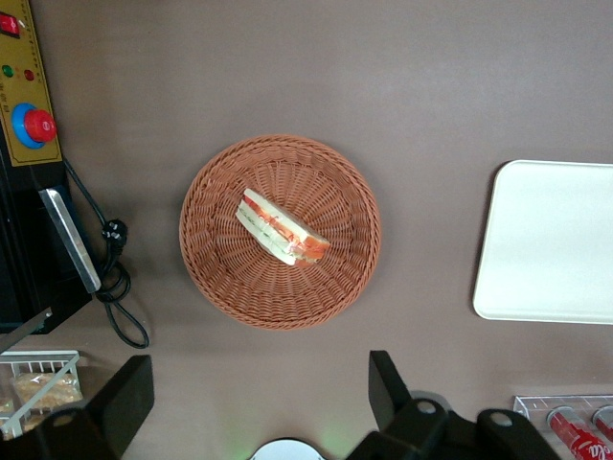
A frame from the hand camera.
What's the sideways correction so the jaws line up with the round reddish-brown basket at (x=215, y=278)? Give it in m. Just the number. Positive means right.
-0.130
how far r the fingers from the sandwich at (x=280, y=231)
Give it in m. Just the number.
0.330
Along the tool's pointing axis, how far past the tip is the round reddish-brown basket at (x=215, y=278)? Give it in m. Just the number.
0.404
